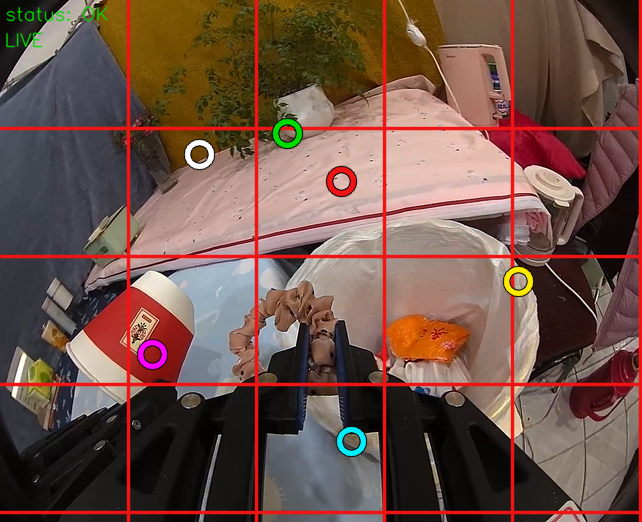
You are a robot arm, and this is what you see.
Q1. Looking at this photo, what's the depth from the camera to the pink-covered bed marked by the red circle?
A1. Approximately 0.374 m.

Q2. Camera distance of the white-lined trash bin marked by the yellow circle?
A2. Approximately 0.183 m.

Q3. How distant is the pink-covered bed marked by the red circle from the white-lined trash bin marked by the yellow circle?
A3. Approximately 0.289 m.

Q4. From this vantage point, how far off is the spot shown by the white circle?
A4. Approximately 1.008 m.

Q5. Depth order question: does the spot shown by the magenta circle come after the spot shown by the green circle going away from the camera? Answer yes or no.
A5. No.

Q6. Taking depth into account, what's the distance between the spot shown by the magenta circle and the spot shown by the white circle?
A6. Approximately 1.190 m.

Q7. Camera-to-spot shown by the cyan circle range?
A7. Approximately 0.151 m.

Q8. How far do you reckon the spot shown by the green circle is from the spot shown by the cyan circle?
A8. Approximately 0.690 m.

